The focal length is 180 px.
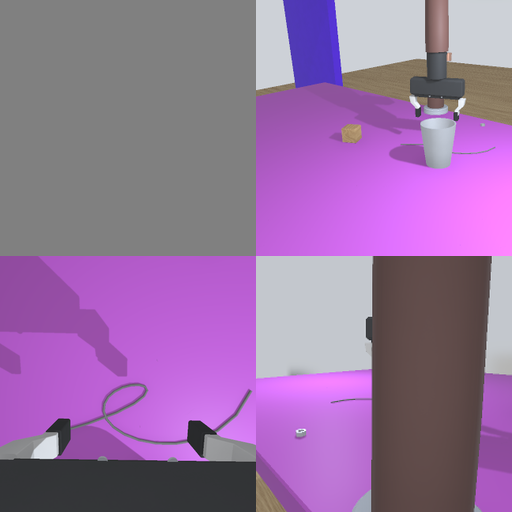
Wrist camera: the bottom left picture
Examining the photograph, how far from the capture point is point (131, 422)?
23.4cm

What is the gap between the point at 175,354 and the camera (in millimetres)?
226

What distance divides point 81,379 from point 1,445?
0.14 m

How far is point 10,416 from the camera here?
22.6 centimetres

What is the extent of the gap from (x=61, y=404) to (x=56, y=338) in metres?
0.08

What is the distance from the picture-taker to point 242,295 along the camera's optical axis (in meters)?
0.22

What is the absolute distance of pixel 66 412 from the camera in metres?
0.23

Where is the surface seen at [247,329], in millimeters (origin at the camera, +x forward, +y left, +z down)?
(226, -145, -67)

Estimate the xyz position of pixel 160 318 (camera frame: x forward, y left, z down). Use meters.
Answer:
(0.220, -0.039, -0.080)

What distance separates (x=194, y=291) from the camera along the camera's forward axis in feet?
0.71

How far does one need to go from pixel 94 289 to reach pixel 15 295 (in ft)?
0.32

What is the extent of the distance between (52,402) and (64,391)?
23 mm

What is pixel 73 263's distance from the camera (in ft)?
0.68

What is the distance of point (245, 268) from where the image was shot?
0.22 metres

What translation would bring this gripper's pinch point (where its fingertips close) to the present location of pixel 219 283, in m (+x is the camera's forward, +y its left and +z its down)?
(0.066, -0.107, -0.158)

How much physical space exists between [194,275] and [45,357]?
20.6 centimetres

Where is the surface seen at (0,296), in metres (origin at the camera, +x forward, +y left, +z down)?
(0.208, 0.155, -0.106)

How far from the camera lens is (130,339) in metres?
0.22

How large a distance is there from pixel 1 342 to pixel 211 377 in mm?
266
